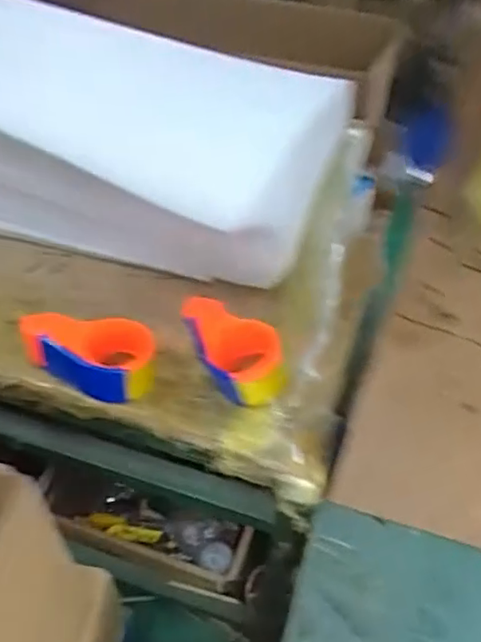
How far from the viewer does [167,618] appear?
4.103 ft

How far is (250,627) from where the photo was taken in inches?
47.11

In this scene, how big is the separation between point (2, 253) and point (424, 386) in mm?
647

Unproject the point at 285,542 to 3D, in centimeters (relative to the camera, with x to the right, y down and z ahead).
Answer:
(6.2, 30.2, 78.9)

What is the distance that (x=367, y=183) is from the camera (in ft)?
2.870

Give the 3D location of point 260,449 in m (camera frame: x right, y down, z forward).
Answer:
(0.022, 0.144, 0.654)

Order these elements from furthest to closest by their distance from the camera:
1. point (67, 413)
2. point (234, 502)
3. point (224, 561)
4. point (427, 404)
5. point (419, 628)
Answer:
point (224, 561)
point (234, 502)
point (67, 413)
point (419, 628)
point (427, 404)

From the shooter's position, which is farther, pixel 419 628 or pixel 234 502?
pixel 234 502

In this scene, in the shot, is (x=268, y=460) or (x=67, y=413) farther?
(x=67, y=413)

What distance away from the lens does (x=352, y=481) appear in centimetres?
66.3

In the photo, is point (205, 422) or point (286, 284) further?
point (286, 284)

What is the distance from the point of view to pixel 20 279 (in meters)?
0.829

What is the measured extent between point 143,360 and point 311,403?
20.4cm

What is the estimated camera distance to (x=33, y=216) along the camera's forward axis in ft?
2.671

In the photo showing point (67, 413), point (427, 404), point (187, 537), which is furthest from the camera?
point (187, 537)

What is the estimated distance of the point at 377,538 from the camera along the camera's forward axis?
26.89 inches

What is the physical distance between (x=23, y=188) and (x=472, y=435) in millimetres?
611

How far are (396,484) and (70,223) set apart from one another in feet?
1.757

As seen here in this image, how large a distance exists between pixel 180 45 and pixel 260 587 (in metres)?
0.943

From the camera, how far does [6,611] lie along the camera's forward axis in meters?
0.608

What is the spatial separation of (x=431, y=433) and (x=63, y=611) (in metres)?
0.465

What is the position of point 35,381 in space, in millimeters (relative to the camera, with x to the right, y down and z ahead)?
(-246, 73, 704)

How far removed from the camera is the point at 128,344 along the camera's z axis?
2.271 feet
